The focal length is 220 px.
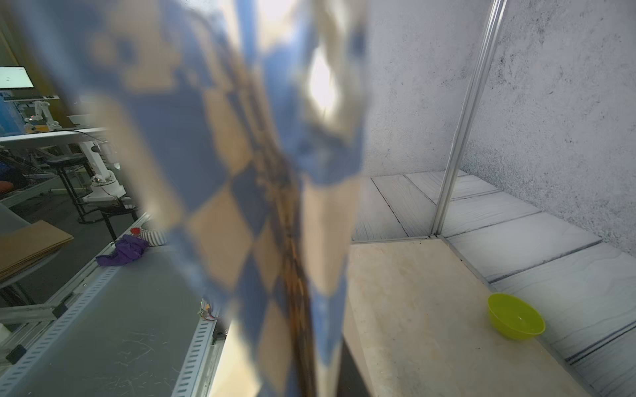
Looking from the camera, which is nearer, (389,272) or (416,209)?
(389,272)

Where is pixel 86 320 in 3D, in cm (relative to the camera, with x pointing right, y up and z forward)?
(-59.2, -26.1, 57.5)

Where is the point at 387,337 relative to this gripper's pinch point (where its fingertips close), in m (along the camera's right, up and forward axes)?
(0.174, -0.230, 0.435)

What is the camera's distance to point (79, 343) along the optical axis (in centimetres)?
52.3

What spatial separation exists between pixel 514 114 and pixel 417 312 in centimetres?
55.3

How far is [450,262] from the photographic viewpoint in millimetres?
742

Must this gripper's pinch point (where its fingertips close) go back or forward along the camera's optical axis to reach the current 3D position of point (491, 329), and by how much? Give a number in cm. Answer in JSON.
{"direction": "forward", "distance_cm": 44.2}

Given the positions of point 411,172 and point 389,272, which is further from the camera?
point 411,172

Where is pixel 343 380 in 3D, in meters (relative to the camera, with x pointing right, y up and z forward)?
(0.008, -0.045, 0.063)

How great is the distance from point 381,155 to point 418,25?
0.337 metres

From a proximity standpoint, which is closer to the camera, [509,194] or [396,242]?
[509,194]

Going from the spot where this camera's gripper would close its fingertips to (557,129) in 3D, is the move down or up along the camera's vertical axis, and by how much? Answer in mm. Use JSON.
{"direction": "up", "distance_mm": 227}

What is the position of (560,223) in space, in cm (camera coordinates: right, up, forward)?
(57.4, -2.5, 51.7)

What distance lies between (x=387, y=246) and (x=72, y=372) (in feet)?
2.888

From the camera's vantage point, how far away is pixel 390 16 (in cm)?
58.0

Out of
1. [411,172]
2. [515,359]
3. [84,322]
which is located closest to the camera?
[515,359]

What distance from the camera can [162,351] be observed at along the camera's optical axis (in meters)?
0.510

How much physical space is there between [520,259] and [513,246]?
3.6 centimetres

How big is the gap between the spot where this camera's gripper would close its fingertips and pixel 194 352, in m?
0.553

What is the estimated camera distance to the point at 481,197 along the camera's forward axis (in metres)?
0.702

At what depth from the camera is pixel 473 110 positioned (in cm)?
68.2

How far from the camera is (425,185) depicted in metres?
0.814

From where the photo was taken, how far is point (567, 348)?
1.564 ft

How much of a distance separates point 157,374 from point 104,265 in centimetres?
47.6

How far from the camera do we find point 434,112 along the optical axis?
0.707m

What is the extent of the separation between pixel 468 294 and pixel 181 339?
762 millimetres

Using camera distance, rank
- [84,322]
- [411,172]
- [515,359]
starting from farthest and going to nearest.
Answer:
[411,172] > [84,322] > [515,359]
